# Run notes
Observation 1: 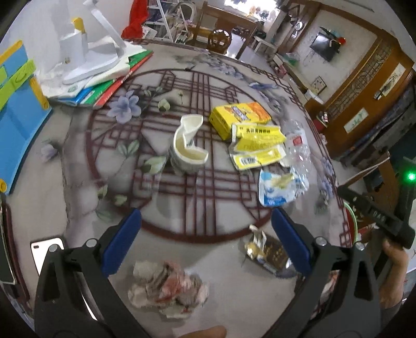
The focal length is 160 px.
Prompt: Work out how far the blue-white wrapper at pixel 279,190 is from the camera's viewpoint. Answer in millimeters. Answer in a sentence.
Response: That's 255 millimeters.

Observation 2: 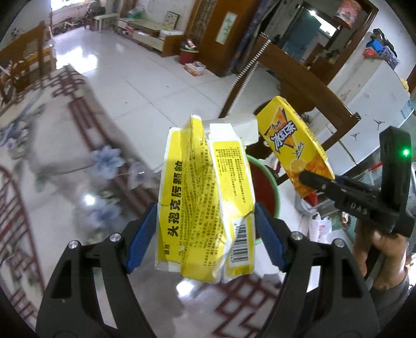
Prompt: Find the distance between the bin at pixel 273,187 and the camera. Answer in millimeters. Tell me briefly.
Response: Depth: 414 millimeters.

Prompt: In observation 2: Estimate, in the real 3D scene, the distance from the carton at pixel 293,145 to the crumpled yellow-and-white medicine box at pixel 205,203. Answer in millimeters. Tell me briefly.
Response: About 145 millimeters apart.

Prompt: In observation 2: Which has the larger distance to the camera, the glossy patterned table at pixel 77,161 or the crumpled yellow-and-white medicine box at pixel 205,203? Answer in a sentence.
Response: The glossy patterned table is farther.

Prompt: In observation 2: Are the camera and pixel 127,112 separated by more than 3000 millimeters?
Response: Nope

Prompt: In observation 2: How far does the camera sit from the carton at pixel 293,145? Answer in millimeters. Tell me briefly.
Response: Approximately 180 millimeters.

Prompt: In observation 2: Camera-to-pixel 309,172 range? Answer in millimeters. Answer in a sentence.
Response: The depth is 169 millimeters.

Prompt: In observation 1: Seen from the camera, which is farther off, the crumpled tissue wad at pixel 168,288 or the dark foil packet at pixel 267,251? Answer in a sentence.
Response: The dark foil packet is further.

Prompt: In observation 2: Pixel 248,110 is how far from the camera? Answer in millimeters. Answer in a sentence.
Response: It's roughly 1827 millimeters from the lens.

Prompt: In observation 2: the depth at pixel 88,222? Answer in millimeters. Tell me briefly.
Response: 172 millimeters, roughly.

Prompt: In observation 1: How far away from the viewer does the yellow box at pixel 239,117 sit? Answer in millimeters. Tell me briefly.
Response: Maybe 291 millimeters.

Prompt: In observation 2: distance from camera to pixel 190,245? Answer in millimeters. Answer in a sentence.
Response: That's 89 millimeters.

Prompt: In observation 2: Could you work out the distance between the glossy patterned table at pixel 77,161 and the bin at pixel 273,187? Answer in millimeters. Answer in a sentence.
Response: The distance is about 460 millimeters.

